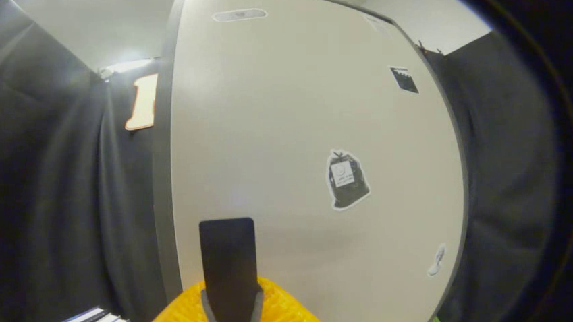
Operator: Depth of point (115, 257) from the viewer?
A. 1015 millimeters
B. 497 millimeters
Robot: B
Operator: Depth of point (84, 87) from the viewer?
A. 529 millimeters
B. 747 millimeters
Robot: A
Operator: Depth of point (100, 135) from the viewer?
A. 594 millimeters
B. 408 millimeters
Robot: A
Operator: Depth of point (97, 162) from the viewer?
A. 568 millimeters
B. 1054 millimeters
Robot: A
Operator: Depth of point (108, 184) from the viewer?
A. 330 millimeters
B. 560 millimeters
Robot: B
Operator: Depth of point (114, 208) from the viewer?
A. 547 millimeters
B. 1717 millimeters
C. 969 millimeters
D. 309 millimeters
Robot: A
